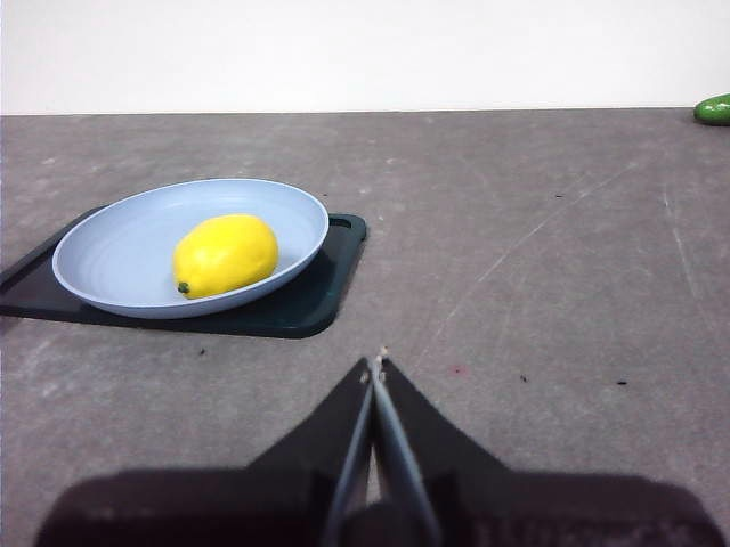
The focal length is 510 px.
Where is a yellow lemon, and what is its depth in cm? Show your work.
Pixel: (226, 255)
Opposite edges: (173, 266), (276, 241)
Size in pixels = √((276 - 173)² + (266 - 241)²) = 106 px
Actual size ≈ 6.8 cm
Distance = focal length · actual size / size in pixels = 510 · 6.8 / 106 = 32.7 cm
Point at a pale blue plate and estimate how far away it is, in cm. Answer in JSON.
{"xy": [114, 251], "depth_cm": 40.5}
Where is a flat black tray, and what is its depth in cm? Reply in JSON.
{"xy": [308, 299], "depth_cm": 35.6}
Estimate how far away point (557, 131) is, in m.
0.631
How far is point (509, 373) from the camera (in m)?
0.293
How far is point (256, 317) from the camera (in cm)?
33.9
